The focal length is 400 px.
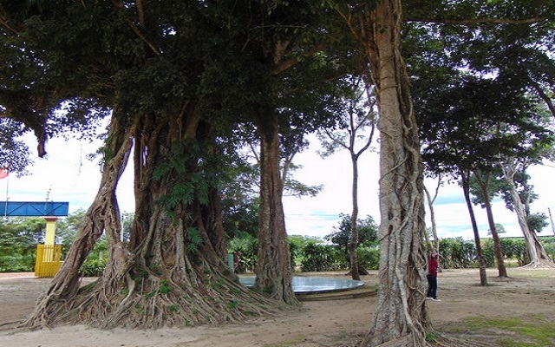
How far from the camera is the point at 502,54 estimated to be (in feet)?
33.4

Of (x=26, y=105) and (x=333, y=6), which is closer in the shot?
(x=333, y=6)

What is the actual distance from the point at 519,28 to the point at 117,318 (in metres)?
10.2

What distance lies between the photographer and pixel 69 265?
7.70 metres

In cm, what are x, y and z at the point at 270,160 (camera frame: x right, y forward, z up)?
(-18, 991, 31)

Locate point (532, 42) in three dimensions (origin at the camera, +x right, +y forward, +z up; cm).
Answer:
(629, 987, 324)

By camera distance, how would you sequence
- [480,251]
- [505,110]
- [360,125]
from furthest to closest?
[360,125] → [480,251] → [505,110]

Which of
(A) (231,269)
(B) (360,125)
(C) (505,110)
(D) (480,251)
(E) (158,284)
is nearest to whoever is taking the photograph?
(E) (158,284)

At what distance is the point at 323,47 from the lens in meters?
9.07

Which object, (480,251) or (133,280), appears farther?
(480,251)

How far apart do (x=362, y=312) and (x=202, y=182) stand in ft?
13.9

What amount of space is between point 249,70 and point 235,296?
4.51 meters

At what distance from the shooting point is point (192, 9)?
24.3ft

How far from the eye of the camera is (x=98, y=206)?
814cm

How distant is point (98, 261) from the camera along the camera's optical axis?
20.1 metres

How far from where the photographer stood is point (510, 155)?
12555 mm

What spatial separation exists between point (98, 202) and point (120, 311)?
2.45 m

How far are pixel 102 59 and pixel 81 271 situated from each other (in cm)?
431

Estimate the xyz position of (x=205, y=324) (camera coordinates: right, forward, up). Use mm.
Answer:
(-1216, 6809, -2572)

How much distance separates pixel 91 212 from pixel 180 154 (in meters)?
2.12

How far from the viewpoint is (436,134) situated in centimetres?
1219

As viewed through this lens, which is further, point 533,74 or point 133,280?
point 533,74

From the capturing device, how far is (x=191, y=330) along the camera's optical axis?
641 centimetres
